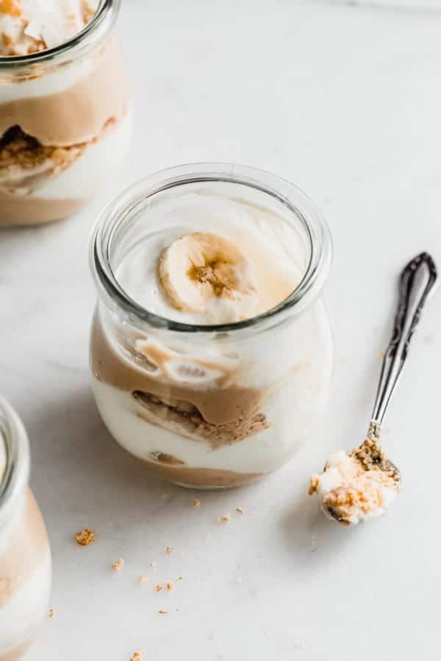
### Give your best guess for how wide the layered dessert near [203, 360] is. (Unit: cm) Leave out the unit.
6.8

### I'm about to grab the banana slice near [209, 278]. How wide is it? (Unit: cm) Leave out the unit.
3.1

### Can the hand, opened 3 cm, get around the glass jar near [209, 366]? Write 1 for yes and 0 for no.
0

